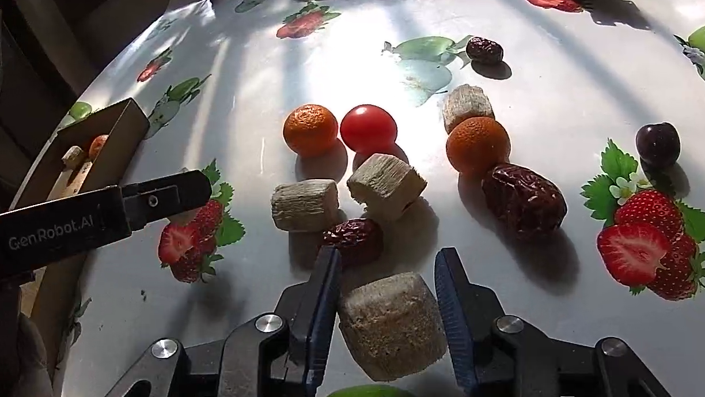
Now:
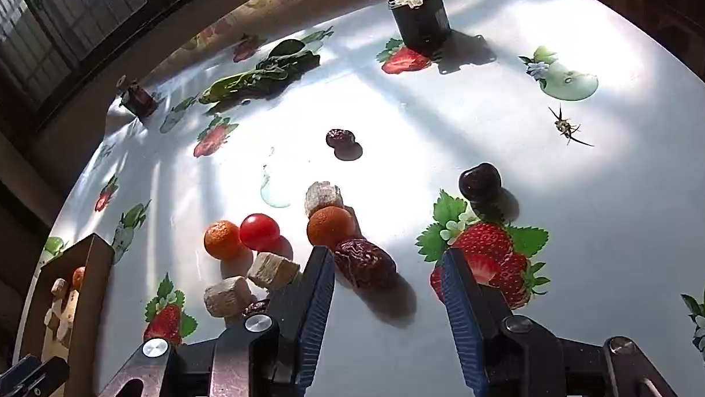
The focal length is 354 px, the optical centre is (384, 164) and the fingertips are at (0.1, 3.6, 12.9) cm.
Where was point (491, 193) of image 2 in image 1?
[670, 159]
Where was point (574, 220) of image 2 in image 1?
out of view
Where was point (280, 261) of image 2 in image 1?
[408, 171]
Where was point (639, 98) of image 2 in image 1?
out of view
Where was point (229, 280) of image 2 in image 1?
[316, 182]
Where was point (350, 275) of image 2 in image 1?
[507, 212]
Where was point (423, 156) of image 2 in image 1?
[586, 97]
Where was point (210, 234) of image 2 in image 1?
[297, 118]
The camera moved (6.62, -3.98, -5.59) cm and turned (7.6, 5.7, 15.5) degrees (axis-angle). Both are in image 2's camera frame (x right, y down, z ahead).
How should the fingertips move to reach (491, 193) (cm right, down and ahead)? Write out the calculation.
In image 1: (670, 159)
Lens distortion: too large to triangulate
Depth: about 21.3 cm
Right of the camera: about 6.7 cm
Down from the camera: about 1.9 cm
Offset = (right, down, depth) - fingertips = (6.7, 1.9, 21.3) - (0.1, 3.6, 12.9) = (6.6, -1.7, 8.4) cm
Between the fingers? no
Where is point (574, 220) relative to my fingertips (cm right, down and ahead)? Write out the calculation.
In image 1: out of view, so can't triangulate
Depth: about 19.0 cm
Right of the camera: about 11.5 cm
Down from the camera: about 3.4 cm
Offset = (right, down, depth) - fingertips = (11.5, 3.4, 19.0) - (0.1, 3.6, 12.9) = (11.4, -0.2, 6.1) cm
Between the fingers? no
